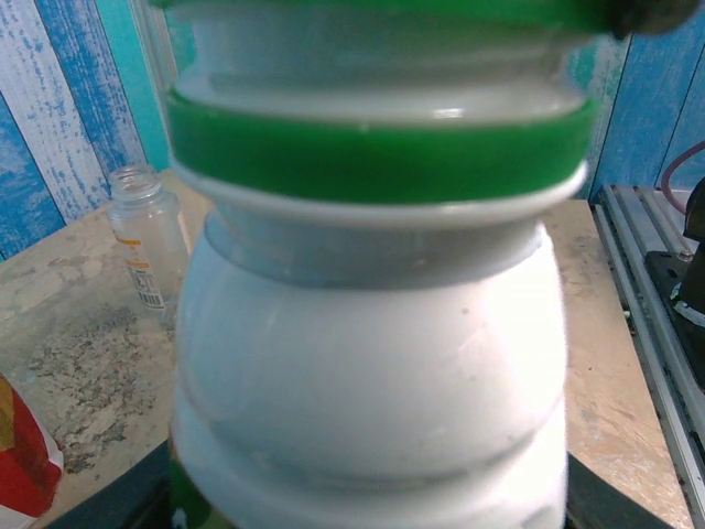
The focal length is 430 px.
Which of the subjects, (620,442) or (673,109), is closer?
(620,442)

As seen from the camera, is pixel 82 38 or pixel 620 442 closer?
pixel 620 442

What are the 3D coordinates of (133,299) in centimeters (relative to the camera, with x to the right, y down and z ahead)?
(-23.5, 3.6, 45.5)

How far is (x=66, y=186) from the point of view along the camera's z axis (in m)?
0.622

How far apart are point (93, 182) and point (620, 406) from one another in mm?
734

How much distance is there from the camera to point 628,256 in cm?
48.8

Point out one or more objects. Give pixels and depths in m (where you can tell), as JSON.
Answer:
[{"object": "white bottle", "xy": [369, 365], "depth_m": 0.040}, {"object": "green ring", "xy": [375, 154]}, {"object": "short clear bottle", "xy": [144, 236]}]

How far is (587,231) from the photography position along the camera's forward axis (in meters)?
0.529

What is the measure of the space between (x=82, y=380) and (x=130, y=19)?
24.24 inches

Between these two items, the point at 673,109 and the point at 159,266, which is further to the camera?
the point at 673,109

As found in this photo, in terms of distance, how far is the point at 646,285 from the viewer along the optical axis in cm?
43.4

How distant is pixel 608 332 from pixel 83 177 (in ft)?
2.352

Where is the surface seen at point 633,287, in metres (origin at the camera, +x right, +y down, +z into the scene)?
(0.294, 0.023, 0.449)

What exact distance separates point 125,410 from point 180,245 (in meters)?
0.141

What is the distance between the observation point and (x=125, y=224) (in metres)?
0.349

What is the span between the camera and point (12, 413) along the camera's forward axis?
9.70 inches

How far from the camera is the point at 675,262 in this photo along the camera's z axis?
45.6 cm

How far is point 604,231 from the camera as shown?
54.2 centimetres
